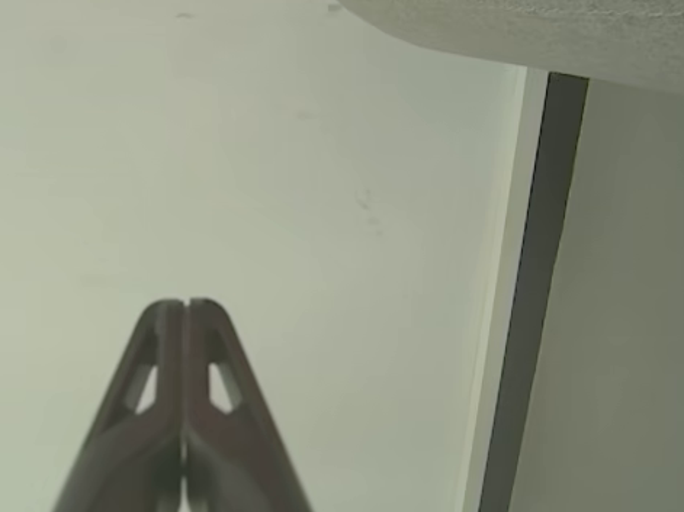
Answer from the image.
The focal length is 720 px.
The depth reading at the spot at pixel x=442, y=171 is 705 mm.
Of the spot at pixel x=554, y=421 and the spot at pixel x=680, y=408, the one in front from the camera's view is the spot at pixel x=680, y=408.
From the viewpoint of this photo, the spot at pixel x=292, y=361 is 739 mm away.
